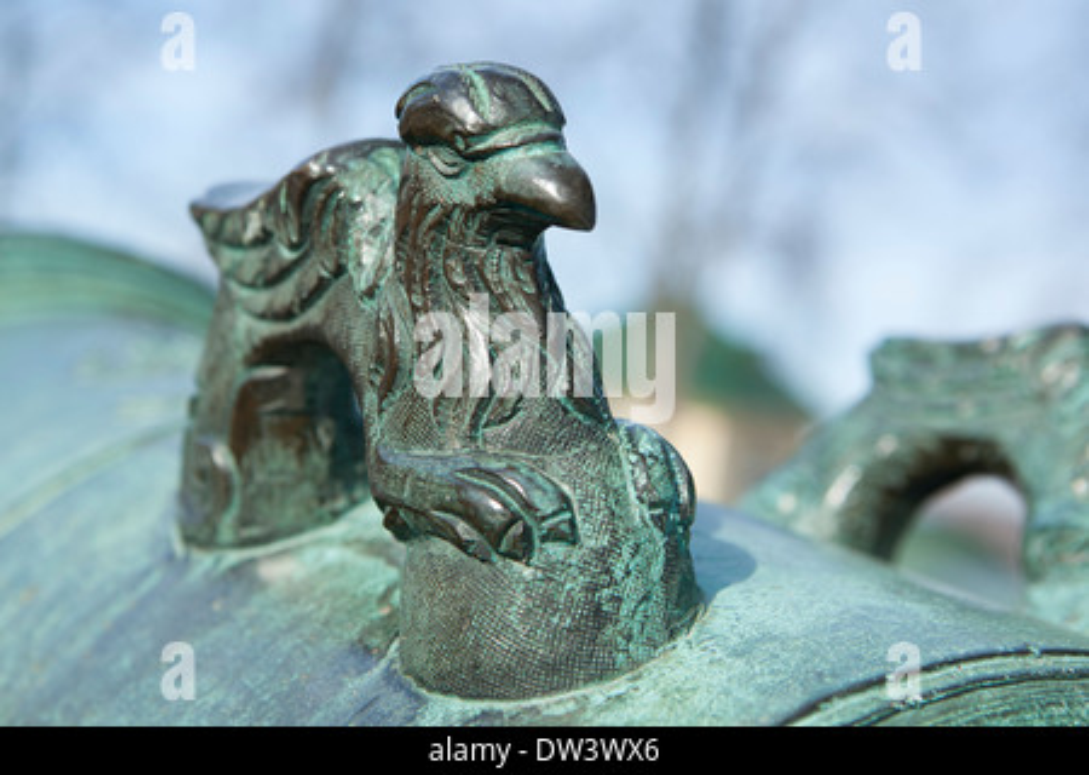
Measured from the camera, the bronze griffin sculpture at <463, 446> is 816 millimetres away.
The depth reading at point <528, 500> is 786 millimetres.
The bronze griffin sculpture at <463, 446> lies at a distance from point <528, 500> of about 45 millimetres.
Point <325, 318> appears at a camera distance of 922 millimetres.
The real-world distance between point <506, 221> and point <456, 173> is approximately 29 millimetres.
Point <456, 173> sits 810 millimetres from the camera.
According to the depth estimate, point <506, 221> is 809 millimetres from the camera.
